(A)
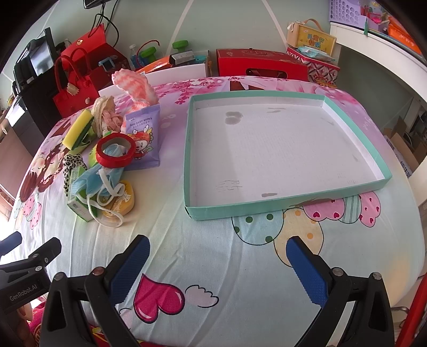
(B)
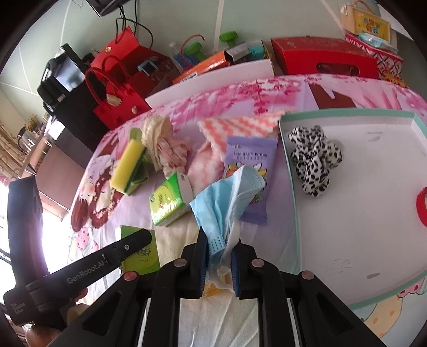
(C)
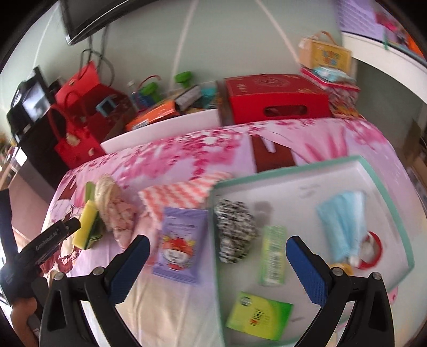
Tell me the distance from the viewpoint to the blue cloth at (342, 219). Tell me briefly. Close to 16.1 centimeters.
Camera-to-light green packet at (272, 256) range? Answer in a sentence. It's roughly 15.0 centimeters from the lens.
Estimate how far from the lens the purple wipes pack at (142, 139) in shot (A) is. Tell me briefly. Approximately 21.6 centimeters.
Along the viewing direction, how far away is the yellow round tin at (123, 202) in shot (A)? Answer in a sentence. The camera is 17.3 centimeters from the yellow round tin at (123, 202) in shot (A).
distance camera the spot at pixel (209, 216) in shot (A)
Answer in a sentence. The camera is 16.1 centimeters from the spot at pixel (209, 216) in shot (A).
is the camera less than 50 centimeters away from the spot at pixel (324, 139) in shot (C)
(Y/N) Y
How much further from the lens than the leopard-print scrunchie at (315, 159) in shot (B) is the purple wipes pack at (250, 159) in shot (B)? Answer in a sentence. The gap is 6.8 centimeters.
